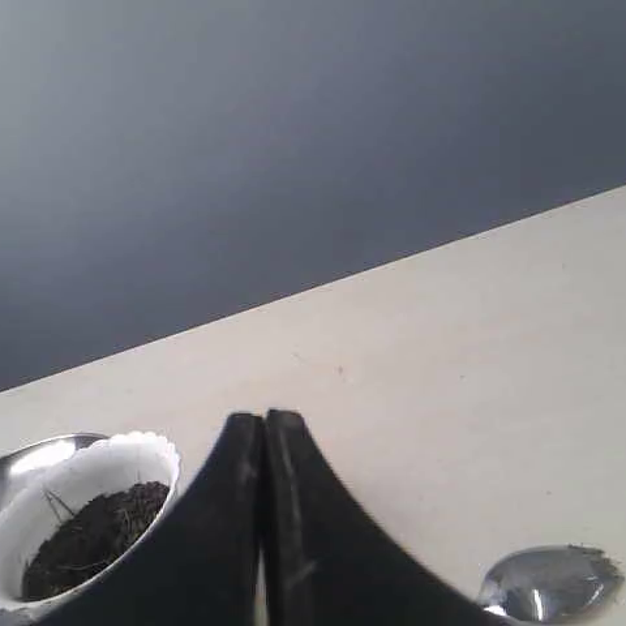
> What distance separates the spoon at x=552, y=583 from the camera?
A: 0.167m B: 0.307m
B: 0.307m
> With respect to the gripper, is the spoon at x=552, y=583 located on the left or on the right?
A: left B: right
B: right
